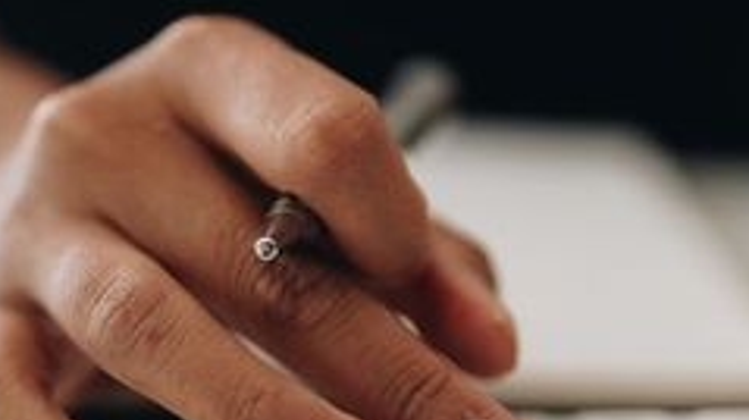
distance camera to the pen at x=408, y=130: 62.0 centimetres
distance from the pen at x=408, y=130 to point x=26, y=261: 7.6 centimetres
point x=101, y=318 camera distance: 56.0 centimetres
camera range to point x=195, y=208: 56.7 centimetres
